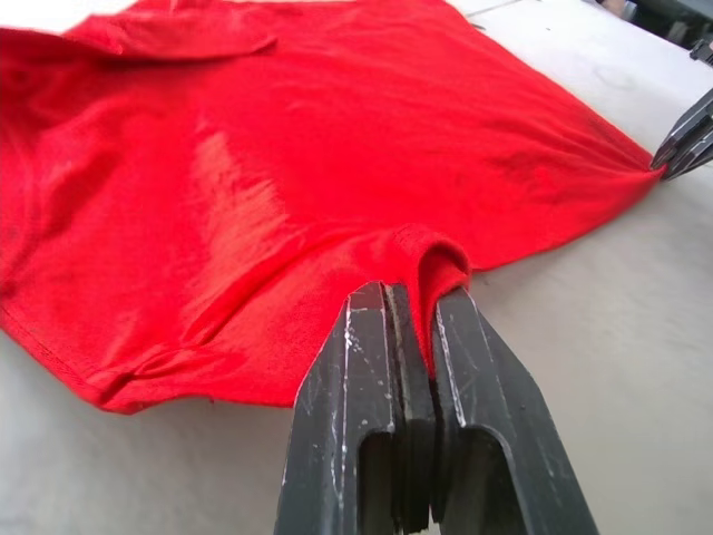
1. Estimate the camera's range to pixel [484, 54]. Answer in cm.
36.2 cm
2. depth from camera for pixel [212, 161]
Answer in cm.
21.5 cm
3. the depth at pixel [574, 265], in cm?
24.1 cm
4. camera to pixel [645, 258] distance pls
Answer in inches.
10.2 in
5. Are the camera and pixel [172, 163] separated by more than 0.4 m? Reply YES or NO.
NO
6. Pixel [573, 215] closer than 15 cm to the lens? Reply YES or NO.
NO
